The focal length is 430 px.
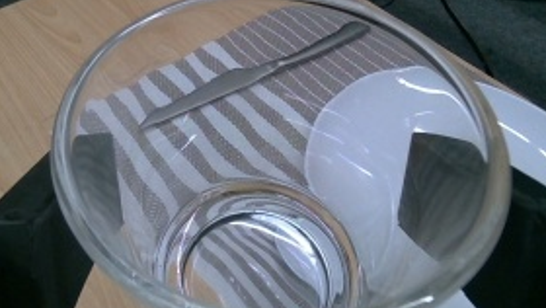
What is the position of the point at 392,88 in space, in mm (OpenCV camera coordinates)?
(27, -15, 99)

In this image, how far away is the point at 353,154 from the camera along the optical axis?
124 mm

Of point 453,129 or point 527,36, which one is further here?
point 527,36

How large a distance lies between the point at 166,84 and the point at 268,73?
0.099 ft

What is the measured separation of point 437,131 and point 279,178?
0.219 feet

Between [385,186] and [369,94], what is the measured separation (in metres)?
0.025

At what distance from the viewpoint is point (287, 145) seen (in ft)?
0.465

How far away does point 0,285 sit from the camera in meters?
0.062

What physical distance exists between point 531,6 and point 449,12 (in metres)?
0.293

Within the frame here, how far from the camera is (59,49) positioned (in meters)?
0.340

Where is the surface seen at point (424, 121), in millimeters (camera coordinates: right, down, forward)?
(32, -7, 96)

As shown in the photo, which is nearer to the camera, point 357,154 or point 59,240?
point 59,240

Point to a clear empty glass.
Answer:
[106,186]

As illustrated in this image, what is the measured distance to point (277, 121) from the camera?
0.136m

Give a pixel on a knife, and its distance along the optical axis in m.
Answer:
(260, 73), 0.124 m

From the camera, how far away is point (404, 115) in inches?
3.90

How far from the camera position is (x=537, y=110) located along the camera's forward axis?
31.9 centimetres

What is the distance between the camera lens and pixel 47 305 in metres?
0.066

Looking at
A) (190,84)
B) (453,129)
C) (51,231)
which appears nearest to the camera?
(51,231)
